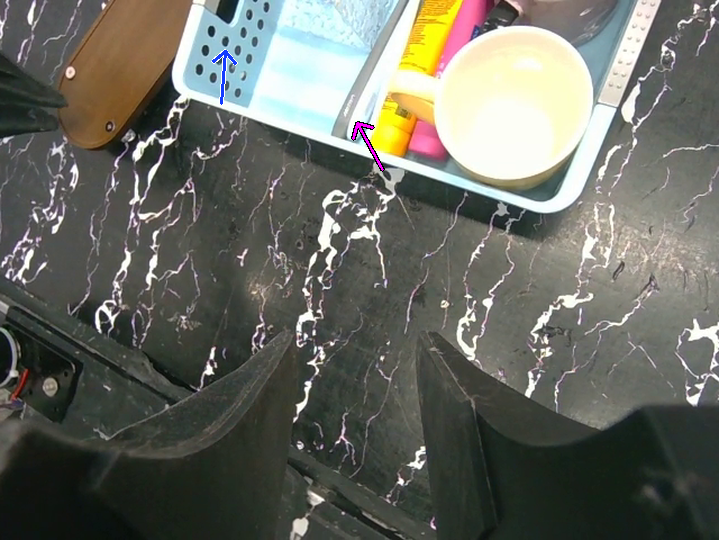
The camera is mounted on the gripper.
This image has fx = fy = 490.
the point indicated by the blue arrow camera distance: 38.1 centimeters
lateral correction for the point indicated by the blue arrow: left
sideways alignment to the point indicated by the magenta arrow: 0.6 centimeters right
